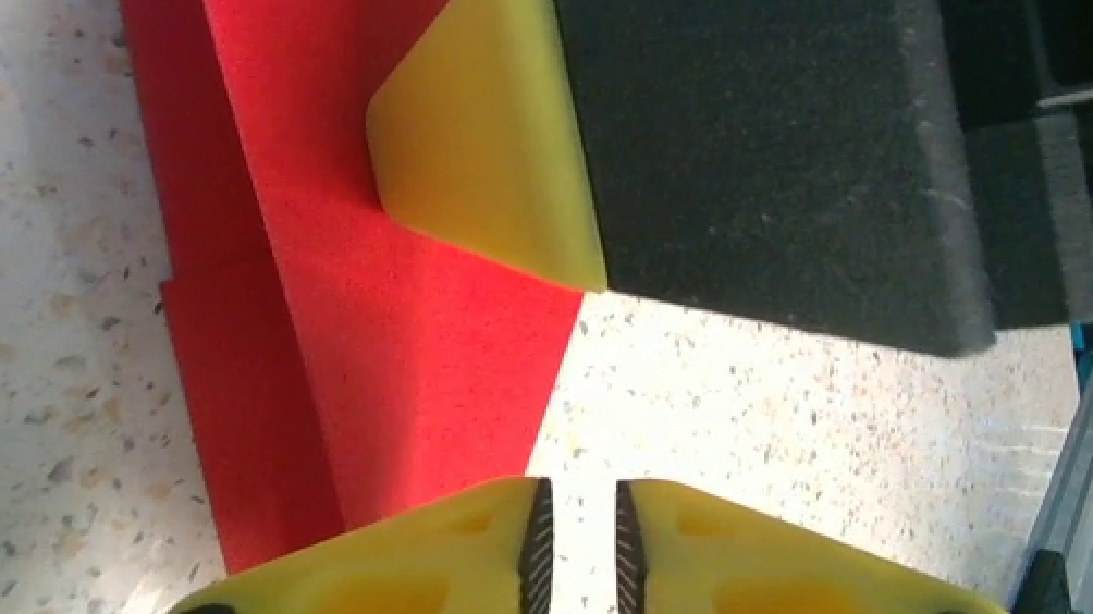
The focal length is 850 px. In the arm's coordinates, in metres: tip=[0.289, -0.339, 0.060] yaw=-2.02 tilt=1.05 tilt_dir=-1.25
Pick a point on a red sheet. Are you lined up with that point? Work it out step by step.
Red sheet: pixel (366, 366)
Going straight down, the gripper lands at: (335, 479)
Offset right in the picture ≈ 0.003 m
Offset up in the picture ≈ 0.016 m
Picture right, in the arm's axes = (cos(yaw), sin(yaw)) = (cos(-2.02), sin(-2.02)) = (-0.434, -0.901)
Picture up, in the arm's axes = (-sin(yaw), cos(yaw)) = (0.901, -0.434)
Move = offset right × picture right + offset up × picture up = 0.003 × (-0.434, -0.901) + 0.016 × (0.901, -0.434) = (0.013, -0.010) m
New position = tip + move = (0.289, -0.339) + (0.013, -0.010) = (0.302, -0.349) m
Distance to move = √(0.013² + (-0.010)²) = 0.016 m
Lined up (within 0.02 m)? 0.016 < 0.02, so yes
